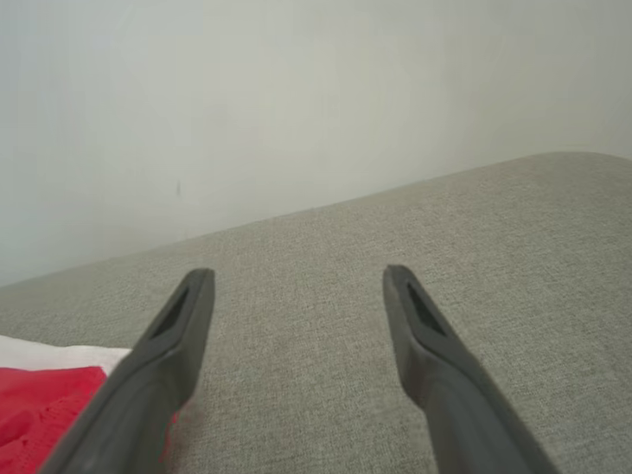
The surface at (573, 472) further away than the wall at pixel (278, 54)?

No.

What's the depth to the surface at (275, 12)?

45.5cm.

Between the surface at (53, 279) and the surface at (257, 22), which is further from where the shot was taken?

The surface at (257, 22).

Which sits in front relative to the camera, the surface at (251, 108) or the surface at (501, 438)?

The surface at (501, 438).

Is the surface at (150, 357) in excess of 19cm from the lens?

No.

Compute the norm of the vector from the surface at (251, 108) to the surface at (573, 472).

44.6cm.

